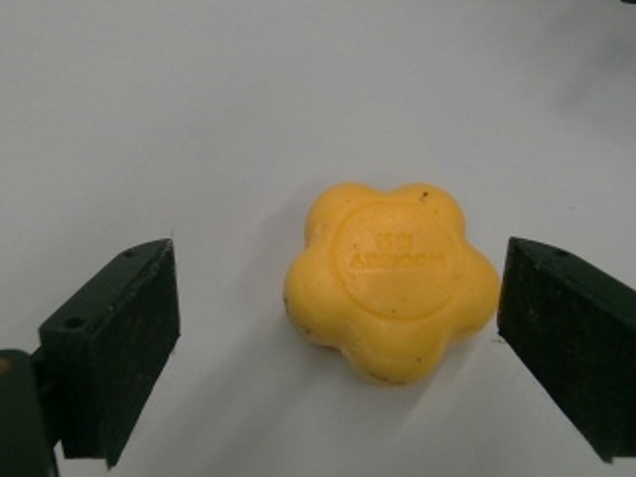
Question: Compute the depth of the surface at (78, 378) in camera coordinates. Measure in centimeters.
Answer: around 6.3 cm

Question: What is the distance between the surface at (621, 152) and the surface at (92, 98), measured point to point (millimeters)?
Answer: around 236 mm

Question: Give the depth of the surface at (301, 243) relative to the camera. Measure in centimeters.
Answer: around 16.5 cm

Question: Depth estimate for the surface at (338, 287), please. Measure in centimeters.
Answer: around 12.2 cm

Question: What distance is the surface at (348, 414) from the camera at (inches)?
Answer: around 5.5 in

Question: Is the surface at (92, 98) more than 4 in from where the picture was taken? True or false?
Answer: true

